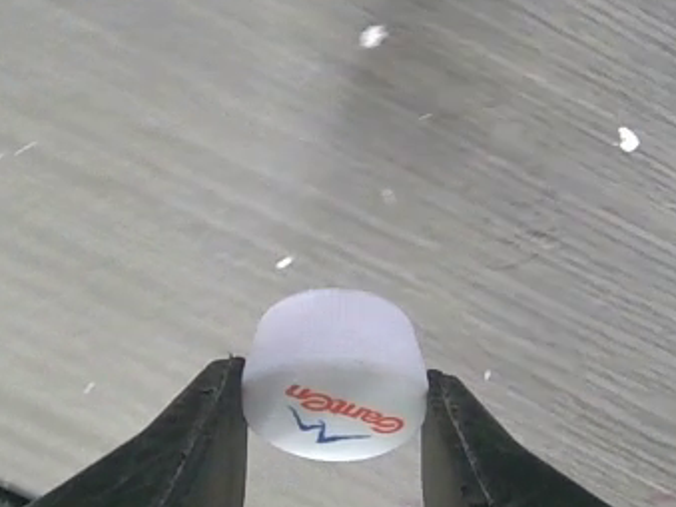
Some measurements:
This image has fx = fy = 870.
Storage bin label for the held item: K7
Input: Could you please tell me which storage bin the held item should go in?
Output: The held item should go in storage bin K7.
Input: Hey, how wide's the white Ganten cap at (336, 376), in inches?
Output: 1.1 inches
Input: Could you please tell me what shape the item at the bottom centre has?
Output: Rounded, roughly oval
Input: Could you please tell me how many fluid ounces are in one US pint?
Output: There are 16 US fluid ounces in one US pint.
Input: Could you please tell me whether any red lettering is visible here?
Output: Yes, there is
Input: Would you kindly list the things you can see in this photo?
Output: White cap, two dark gripper fingers, grey surface, small white specks
